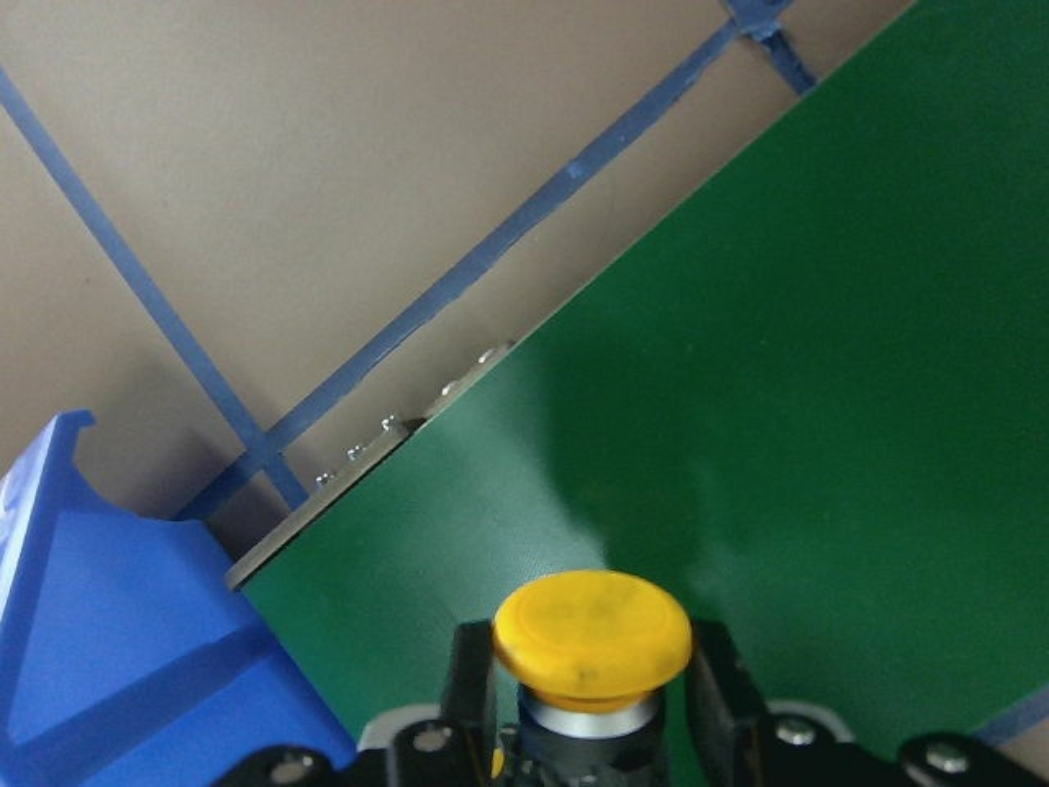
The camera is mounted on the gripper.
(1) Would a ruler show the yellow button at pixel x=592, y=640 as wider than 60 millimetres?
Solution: nope
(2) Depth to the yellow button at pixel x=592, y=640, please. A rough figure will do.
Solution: 14 centimetres
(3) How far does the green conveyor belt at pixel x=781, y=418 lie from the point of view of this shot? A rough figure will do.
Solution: 19 centimetres
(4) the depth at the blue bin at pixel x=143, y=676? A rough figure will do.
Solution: 22 centimetres
